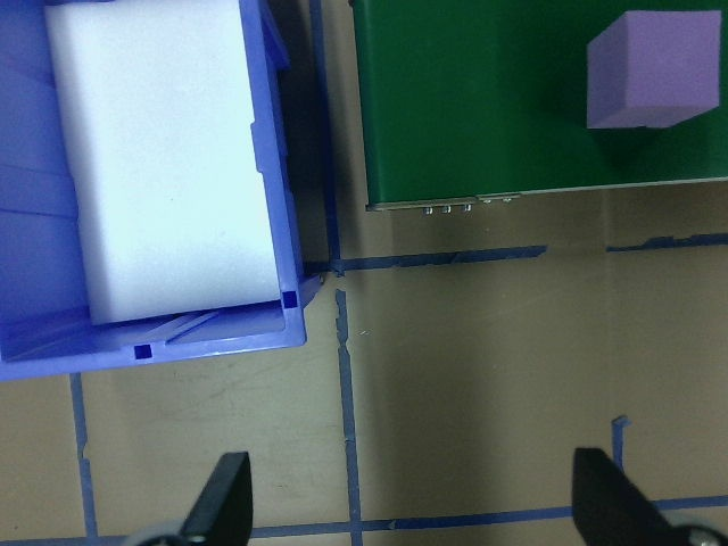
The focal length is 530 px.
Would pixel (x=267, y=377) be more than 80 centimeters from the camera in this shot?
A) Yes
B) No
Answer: B
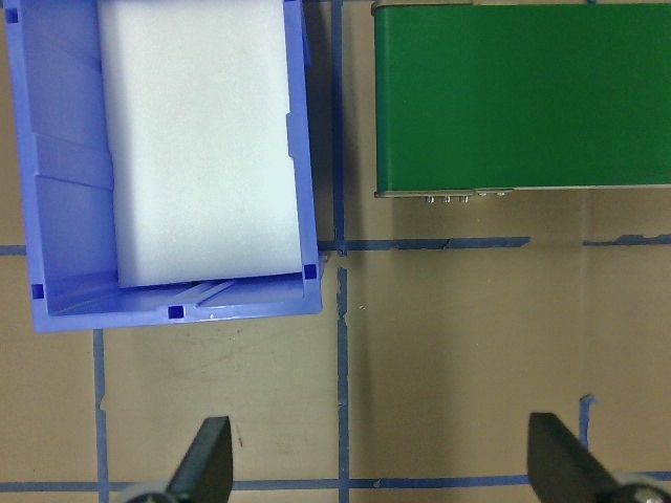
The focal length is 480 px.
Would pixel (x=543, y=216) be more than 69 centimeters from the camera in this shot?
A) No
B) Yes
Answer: A
